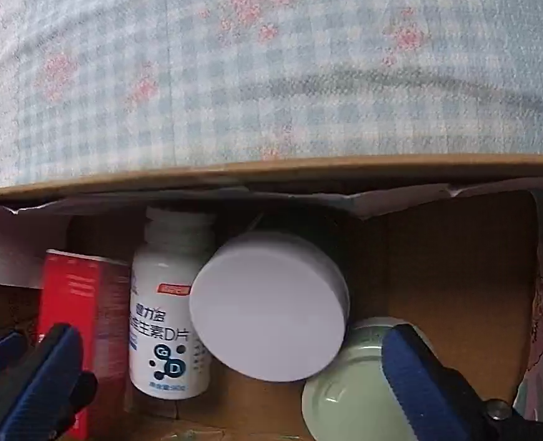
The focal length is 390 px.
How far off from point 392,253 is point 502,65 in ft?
0.381

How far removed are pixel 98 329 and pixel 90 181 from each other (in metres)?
0.106

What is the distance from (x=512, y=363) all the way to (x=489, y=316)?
1.32 inches

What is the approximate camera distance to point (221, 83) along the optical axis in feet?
0.681

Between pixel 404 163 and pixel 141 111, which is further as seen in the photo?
pixel 141 111

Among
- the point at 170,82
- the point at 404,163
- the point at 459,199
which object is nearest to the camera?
the point at 404,163

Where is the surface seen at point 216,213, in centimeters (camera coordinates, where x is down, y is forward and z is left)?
(-0.4, 19.6, 2.8)

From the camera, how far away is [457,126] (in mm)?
172

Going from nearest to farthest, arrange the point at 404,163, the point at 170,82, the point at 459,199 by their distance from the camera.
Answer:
the point at 404,163 → the point at 459,199 → the point at 170,82

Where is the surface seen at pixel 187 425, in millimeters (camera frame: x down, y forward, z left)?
(134, 219, 52)

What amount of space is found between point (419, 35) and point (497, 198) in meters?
0.091

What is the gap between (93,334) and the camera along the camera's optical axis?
19.0 centimetres

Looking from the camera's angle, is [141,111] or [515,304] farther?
[141,111]

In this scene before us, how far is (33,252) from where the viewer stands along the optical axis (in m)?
0.210

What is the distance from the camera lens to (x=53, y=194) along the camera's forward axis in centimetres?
13.8

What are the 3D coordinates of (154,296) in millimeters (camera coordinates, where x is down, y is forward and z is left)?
(38, 182, 58)

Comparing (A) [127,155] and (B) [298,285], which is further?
(A) [127,155]

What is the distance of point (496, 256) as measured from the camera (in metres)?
0.169

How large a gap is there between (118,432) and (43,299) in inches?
3.97

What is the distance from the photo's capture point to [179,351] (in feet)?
0.603

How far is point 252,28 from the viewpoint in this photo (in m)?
0.199

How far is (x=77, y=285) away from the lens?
194 millimetres
